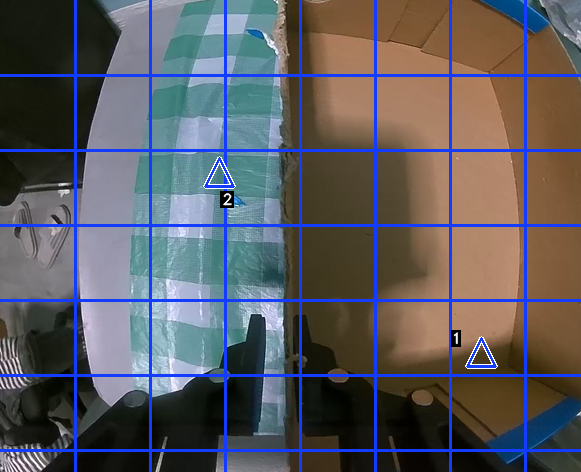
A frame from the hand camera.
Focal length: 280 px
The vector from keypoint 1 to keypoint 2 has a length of 26.3 centimetres.
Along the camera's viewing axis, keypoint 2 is 18.2 centimetres out.
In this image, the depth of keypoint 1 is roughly 18.5 centimetres.
